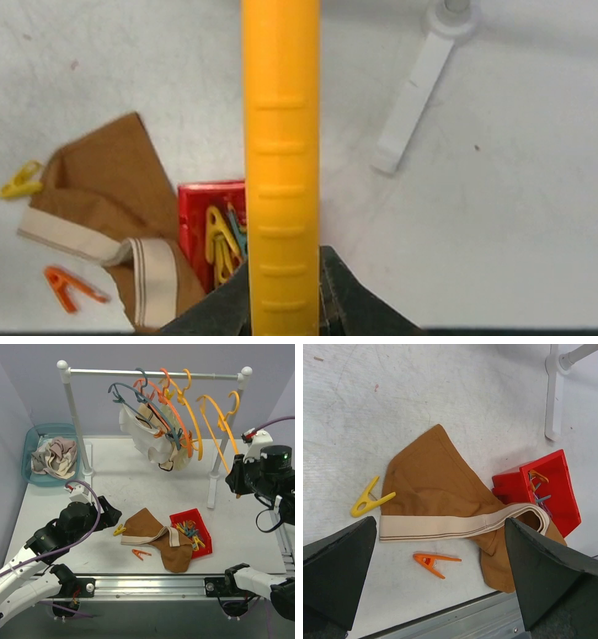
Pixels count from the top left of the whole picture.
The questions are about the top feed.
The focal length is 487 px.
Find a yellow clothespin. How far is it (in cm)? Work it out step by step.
Position in the image: (21, 183)
Edges: (9, 200), (42, 167)
Size in pixels = √((42 - 9)² + (200 - 167)²) = 47 px
Physical size ≈ 5.1 cm
Distance from the camera = focal length · physical size / size in pixels = 487 · 5.1 / 47 = 52.8 cm
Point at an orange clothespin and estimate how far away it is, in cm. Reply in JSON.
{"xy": [57, 277], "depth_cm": 53.3}
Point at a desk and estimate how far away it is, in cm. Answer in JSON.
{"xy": [545, 173], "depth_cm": 50.9}
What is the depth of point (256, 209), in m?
0.07
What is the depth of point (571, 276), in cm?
49.4
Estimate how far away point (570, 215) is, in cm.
50.2
